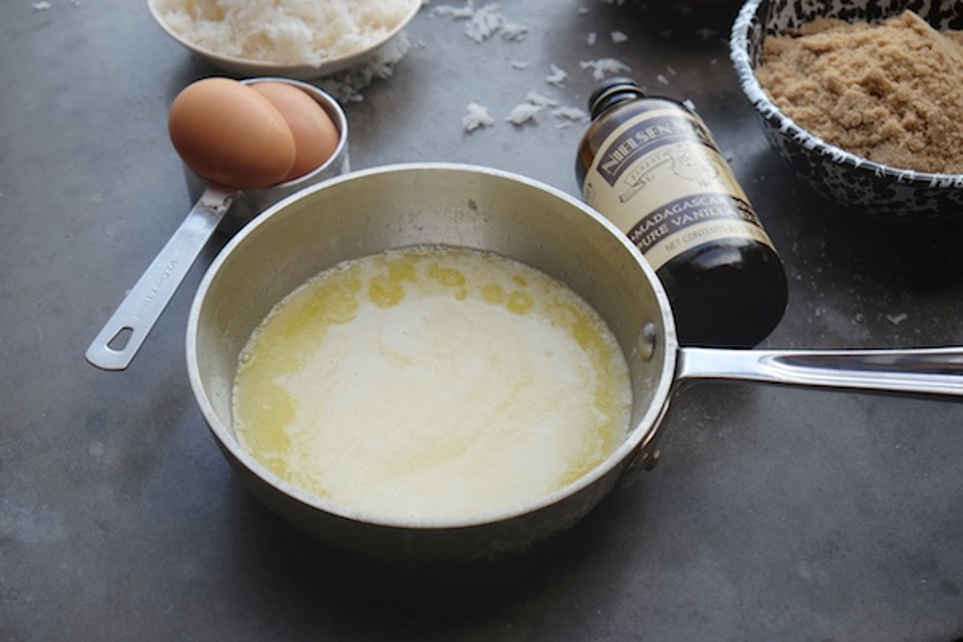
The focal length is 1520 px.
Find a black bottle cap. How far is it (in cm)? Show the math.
Position in the image: (613, 93)
Edge pixels: (589, 105), (637, 84)
Apparent size = √((637 − 589)² + (105 − 84)²) = 52 px
Physical size ≈ 2.2 cm
Distance from the camera = focal length × physical size / apparent size = 1520 × 2.2 / 52 = 64.3 cm
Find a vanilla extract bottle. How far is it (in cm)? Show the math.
Position in the image: (681, 214)
Edge pixels: (601, 85), (761, 339)
Apparent size = √((761 − 601)² + (339 − 85)²) = 300 px
Physical size ≈ 11.7 cm
Distance from the camera = focal length × physical size / apparent size = 1520 × 11.7 / 300 = 59.3 cm
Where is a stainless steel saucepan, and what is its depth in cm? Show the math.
Position in the image: (540, 247)
Edge pixels: (193, 305), (957, 382)
Apparent size = √((957 − 193)² + (382 − 305)²) = 768 px
Physical size ≈ 28.6 cm
Distance from the camera = focal length × physical size / apparent size = 1520 × 28.6 / 768 = 56.6 cm
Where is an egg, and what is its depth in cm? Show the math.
Position in the image: (231, 135)
Edge pixels: (174, 100), (289, 170)
Apparent size = √((289 − 174)² + (170 − 100)²) = 135 px
Physical size ≈ 5.4 cm
Distance from the camera = focal length × physical size / apparent size = 1520 × 5.4 / 135 = 60.8 cm
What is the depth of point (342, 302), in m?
0.590
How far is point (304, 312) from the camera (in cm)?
58.6
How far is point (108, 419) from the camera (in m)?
0.578
